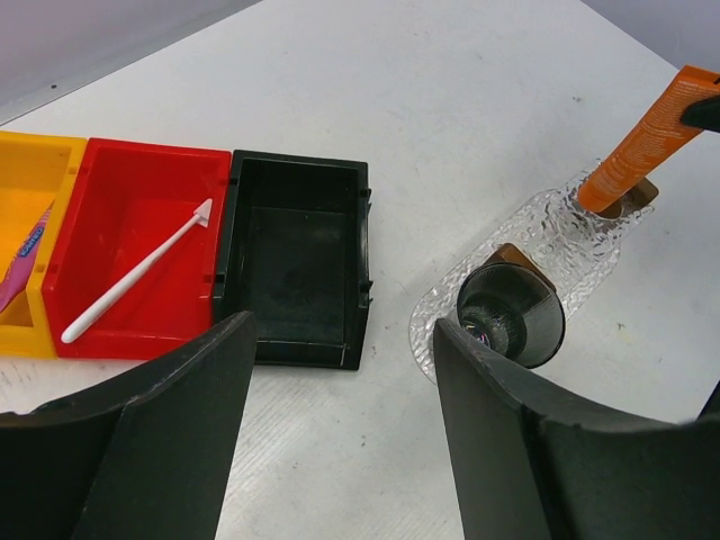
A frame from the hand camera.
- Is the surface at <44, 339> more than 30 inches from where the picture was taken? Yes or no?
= no
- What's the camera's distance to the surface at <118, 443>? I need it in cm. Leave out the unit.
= 6.7
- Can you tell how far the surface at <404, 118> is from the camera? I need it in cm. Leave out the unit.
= 53.1
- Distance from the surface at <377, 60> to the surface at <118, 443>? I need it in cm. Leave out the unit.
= 58.5
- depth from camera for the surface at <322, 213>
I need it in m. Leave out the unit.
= 0.459
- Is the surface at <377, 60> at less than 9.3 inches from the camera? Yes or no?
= no
